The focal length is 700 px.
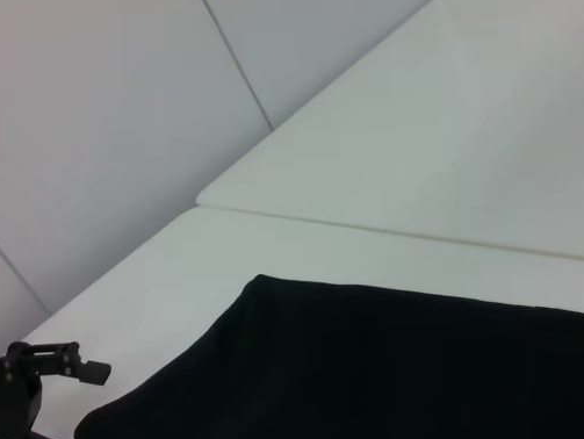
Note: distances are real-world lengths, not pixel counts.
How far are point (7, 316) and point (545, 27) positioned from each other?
735 mm

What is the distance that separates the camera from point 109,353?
68.2 centimetres

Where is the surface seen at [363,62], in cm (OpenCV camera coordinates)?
(11.1, -24.2, 108.2)

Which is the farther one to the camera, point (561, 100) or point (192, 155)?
point (192, 155)

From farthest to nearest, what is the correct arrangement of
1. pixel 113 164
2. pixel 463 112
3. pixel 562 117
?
pixel 113 164, pixel 463 112, pixel 562 117

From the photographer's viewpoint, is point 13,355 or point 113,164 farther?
point 113,164

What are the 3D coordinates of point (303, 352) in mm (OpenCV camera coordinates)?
(9, 101, 534)

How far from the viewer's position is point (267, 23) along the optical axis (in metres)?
1.01

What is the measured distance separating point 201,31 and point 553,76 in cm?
46.1

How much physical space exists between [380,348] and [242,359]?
0.12 meters

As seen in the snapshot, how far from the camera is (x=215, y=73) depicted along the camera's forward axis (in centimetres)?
97.4

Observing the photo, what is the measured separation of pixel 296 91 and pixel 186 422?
634 millimetres

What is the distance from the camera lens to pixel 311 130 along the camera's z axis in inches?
36.91

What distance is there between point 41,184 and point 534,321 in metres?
0.62

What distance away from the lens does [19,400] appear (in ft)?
1.75

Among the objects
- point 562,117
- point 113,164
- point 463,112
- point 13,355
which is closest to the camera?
point 13,355

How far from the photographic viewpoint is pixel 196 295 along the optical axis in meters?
0.70

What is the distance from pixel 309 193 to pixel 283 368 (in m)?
0.29

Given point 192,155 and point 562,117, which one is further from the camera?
point 192,155

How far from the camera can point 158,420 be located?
54.9cm

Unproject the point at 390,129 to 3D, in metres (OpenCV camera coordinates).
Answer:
(0.115, -0.105, 0.820)

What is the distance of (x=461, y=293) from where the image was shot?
20.13 inches

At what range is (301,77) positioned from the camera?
1.06 meters
